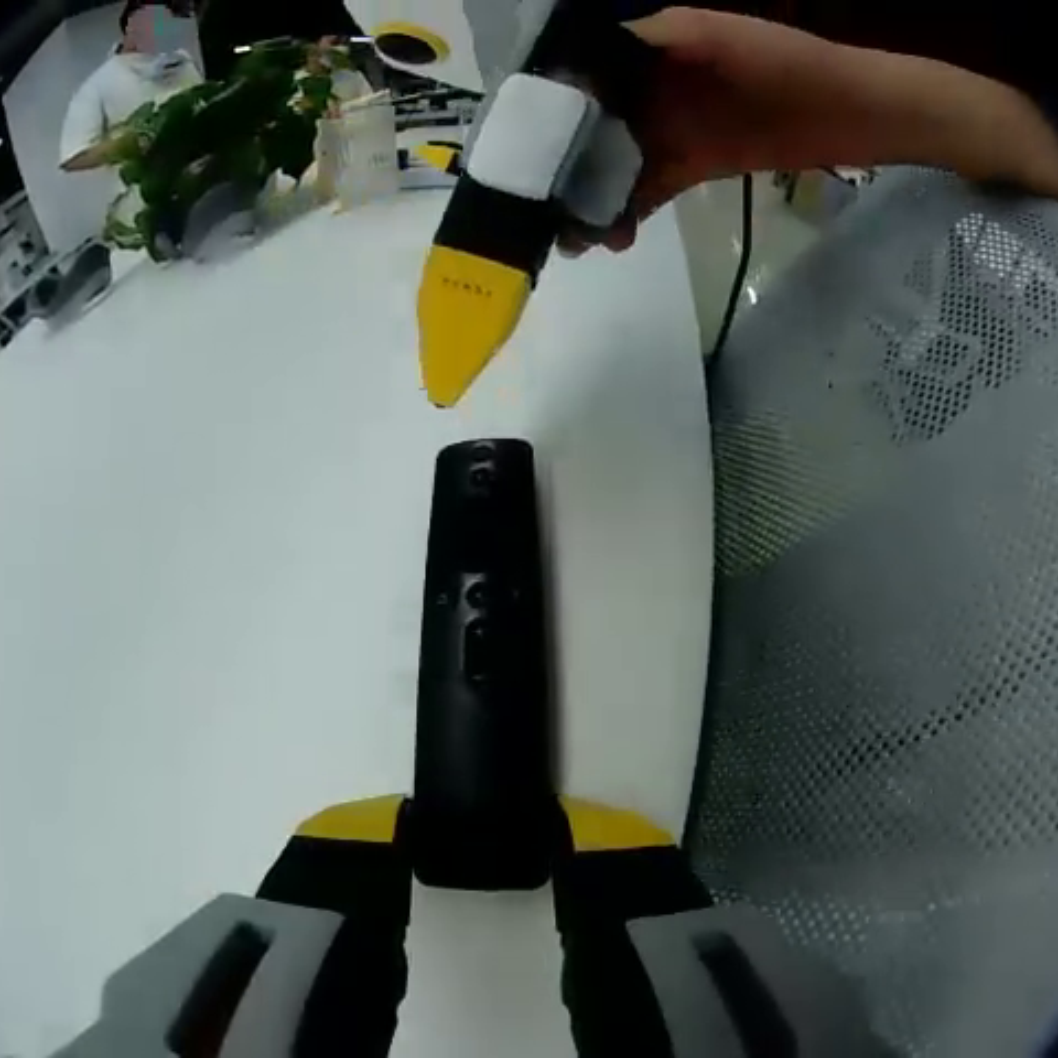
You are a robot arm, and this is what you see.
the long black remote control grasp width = 3.4 cm
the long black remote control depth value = 9.9 cm
